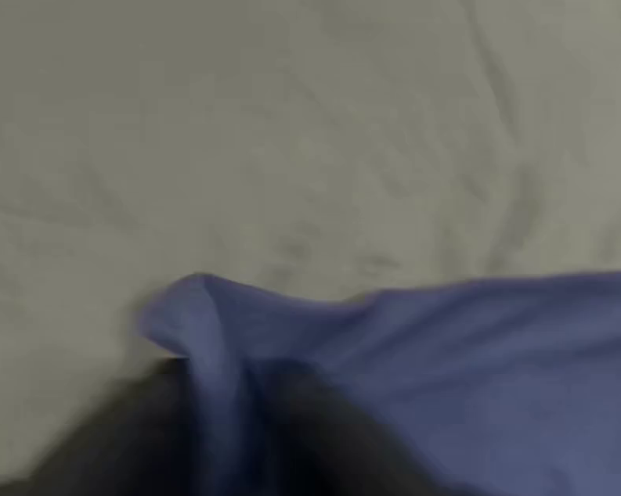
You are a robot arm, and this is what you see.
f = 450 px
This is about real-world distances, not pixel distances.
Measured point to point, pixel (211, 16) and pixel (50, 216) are 9.7 cm apart.
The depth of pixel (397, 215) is 15.5 cm.
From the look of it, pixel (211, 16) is 15.1 cm from the camera.
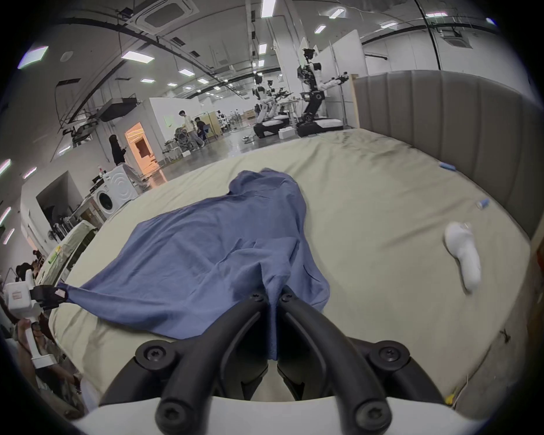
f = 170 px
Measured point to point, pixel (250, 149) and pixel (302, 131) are 132.7 cm apart.
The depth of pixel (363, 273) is 20.8 cm.
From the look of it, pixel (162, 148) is 576.8 cm from the camera.
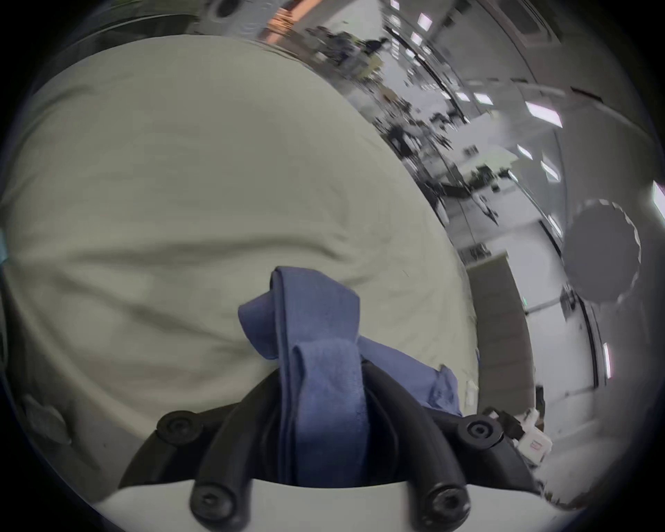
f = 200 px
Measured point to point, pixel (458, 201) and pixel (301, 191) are 420.1 cm apart.
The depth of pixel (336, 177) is 34.6 cm.
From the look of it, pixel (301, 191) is 26.1 cm from the camera.
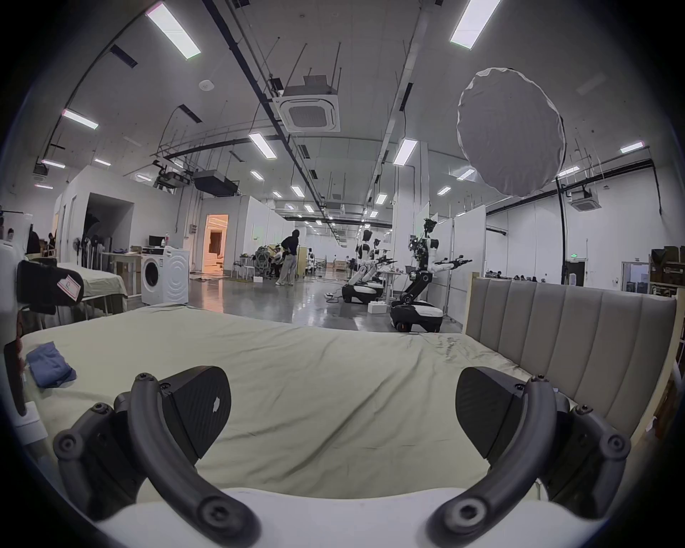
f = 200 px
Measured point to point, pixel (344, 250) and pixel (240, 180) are 523.8 cm apart.
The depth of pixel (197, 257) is 670.6 cm.
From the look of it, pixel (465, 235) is 277.1 cm from the camera.
